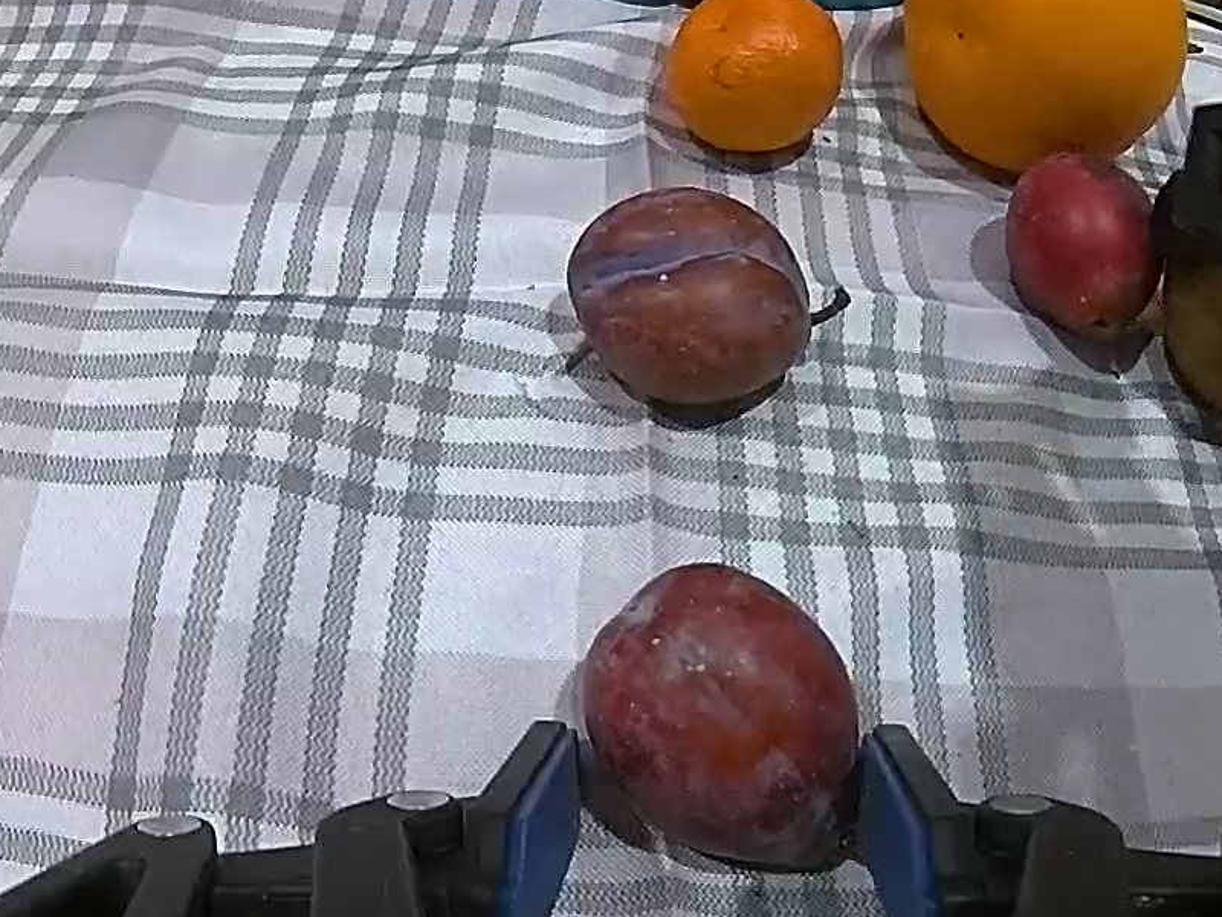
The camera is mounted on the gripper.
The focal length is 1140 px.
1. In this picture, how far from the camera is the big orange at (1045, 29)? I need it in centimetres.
approximately 23.2 cm
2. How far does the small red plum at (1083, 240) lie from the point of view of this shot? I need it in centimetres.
approximately 22.1 cm
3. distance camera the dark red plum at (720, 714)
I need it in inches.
approximately 5.4 in
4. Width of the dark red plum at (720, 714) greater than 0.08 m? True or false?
false
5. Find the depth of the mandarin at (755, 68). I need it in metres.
approximately 0.233 m
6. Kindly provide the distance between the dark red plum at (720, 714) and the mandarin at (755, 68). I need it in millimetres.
approximately 151 mm
